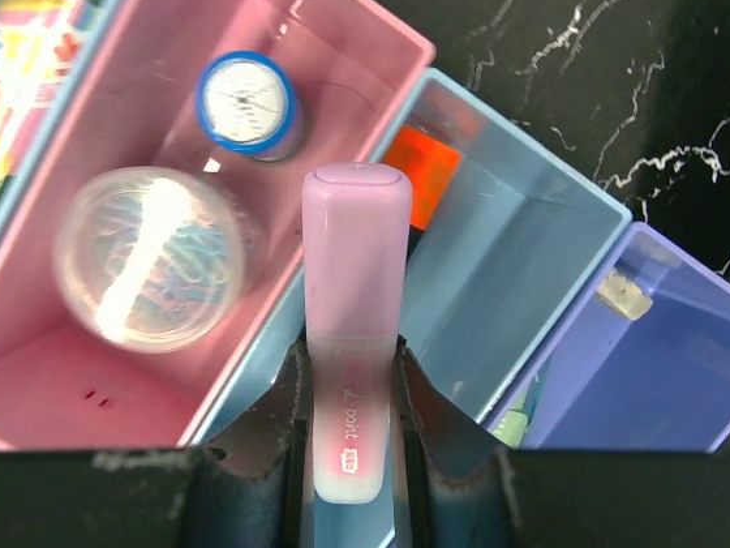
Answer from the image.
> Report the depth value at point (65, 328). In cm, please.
Roughly 21.2 centimeters.
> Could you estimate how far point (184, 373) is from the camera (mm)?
Roughly 220 millimeters.
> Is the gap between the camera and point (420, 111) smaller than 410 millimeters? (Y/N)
Y.
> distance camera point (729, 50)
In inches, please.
Roughly 8.3 inches.
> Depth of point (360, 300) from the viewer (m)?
Roughly 0.128 meters.
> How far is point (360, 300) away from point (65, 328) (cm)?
Roughly 15.2 centimeters.
